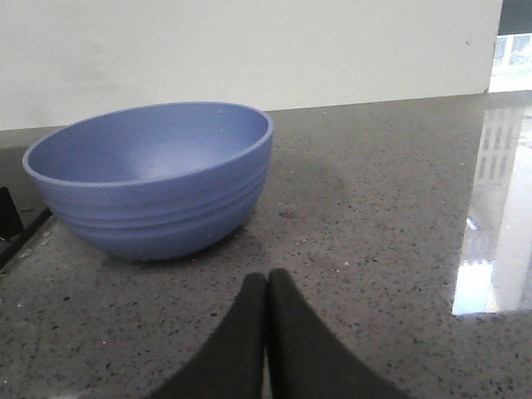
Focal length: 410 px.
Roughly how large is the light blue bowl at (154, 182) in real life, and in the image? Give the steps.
Physical size ≈ 12.0 cm
Edge pixels: (44, 198), (268, 166)
Size in the image = √((268 - 44)² + (198 - 166)²) = 226 px
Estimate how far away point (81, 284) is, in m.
0.244
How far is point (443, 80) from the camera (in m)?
0.561
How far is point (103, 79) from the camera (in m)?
0.547
